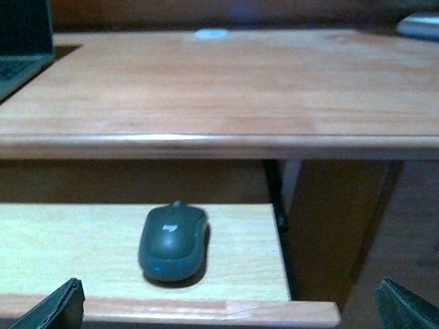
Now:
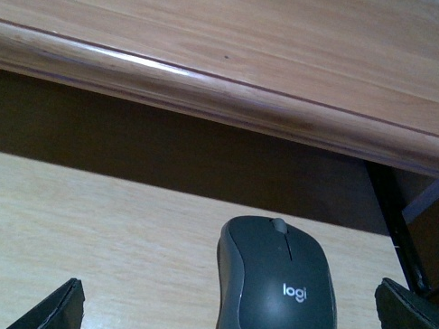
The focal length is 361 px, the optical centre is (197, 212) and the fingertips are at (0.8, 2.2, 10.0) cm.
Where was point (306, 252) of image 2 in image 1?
[184, 211]
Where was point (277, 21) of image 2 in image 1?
[172, 97]
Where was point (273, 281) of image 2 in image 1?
[161, 227]
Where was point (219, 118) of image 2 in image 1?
[131, 155]
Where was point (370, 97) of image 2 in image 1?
[216, 124]
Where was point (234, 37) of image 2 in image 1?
[140, 113]
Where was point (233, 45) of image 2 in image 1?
[138, 117]
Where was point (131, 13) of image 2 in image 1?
[84, 115]
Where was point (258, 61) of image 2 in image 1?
[150, 121]
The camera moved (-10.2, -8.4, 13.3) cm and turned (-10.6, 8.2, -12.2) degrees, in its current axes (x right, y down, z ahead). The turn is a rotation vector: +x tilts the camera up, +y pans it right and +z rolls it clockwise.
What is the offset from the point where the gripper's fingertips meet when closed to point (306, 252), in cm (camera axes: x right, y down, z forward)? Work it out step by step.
Same point in image 1: (184, 211)
Lens distortion: small
Corrected for the turn = (184, 211) rotated by (10.6, -8.2, 12.2) degrees = (139, 135)
Shift in x = 139 - 306 = -167 px
Pixels from centre = 139 - 197 = -58 px
Depth = (focal length * move right - pixels from centre * move ahead) / shift = (361 * (-10.2) - (-58) * 13.3) / (-167) = (-3682.2 - (-771.4)) / (-167) = -2910.8 / (-167) = 17.4 cm
Right of the camera = (x - centre x) * depth / focal length = (306 - 197) * 17.4 / 361 = 5.3 cm
Down from the camera = (y - centre y) * depth / focal length = (252 - 212) * 17.4 / 361 = 1.9 cm
From the fingertips = (right, down, depth) - fingertips = (5.3, 1.9, 17.4) - (0.8, 2.2, 10.0) = (4.5, -0.3, 7.4) cm
Between the fingers? no
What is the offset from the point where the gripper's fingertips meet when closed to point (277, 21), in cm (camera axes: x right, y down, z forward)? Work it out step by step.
Same point in image 1: (172, 97)
Lens distortion: small
Corrected for the turn = (172, 97) rotated by (10.6, -8.2, 12.2) degrees = (150, 7)
Shift in x = 150 - 277 = -127 px
Pixels from centre = 150 - 197 = -47 px
Depth = (focal length * move right - pixels from centre * move ahead) / shift = (361 * (-10.2) - (-47) * 13.3) / (-127) = (-3682.2 - (-625.1)) / (-127) = -3057.1 / (-127) = 24.1 cm
Right of the camera: about 5.4 cm
Down from the camera: about -12.9 cm
From the fingertips = (right, down, depth) - fingertips = (5.4, -12.9, 24.1) - (0.8, 2.2, 10.0) = (4.6, -15.1, 14.1) cm
Between the fingers? no
